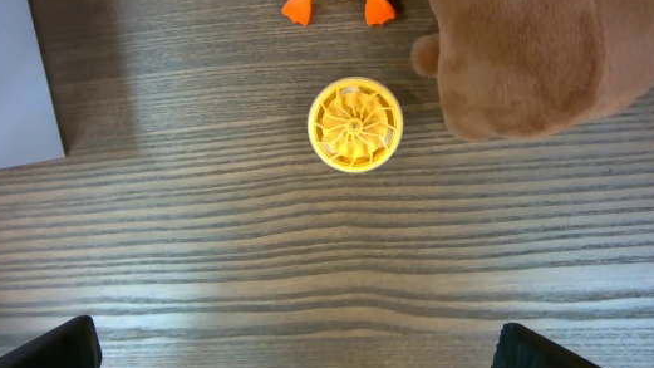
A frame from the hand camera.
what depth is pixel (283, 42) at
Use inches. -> roughly 9.4 in
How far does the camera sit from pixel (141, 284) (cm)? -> roughly 27.6 cm
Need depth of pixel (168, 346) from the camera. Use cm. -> roughly 28.4 cm
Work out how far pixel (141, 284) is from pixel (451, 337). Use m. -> roughly 0.212 m
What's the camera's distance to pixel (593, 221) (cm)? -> roughly 24.7 cm
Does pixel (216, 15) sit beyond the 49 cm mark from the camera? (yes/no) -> no
